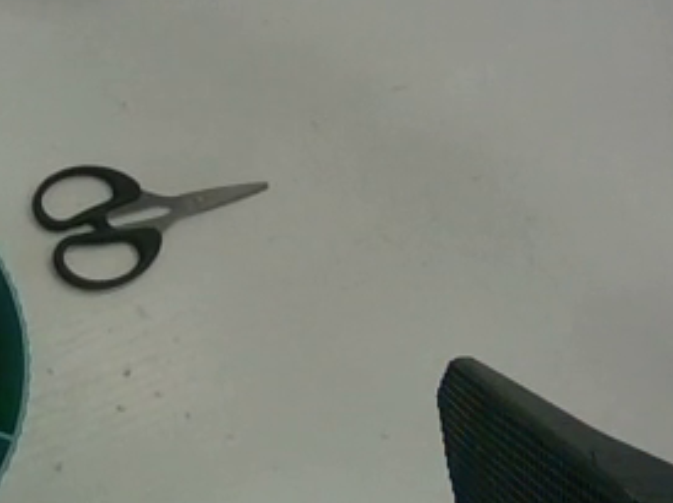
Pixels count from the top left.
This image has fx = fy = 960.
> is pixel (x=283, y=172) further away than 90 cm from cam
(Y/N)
N
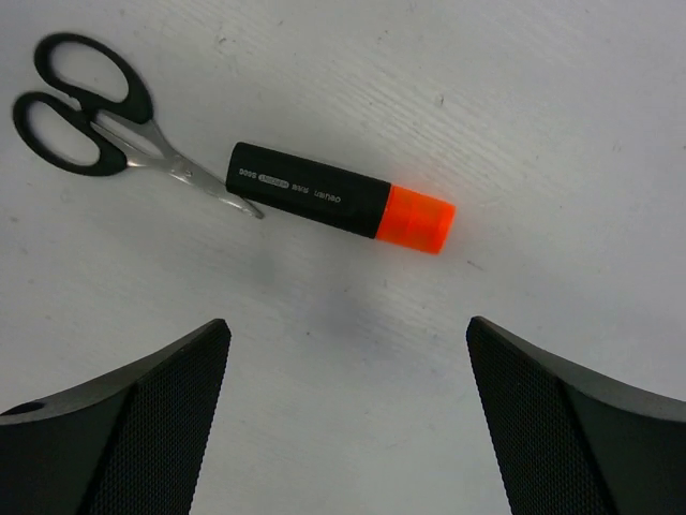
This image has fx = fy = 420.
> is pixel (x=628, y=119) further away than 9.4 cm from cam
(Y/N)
Y
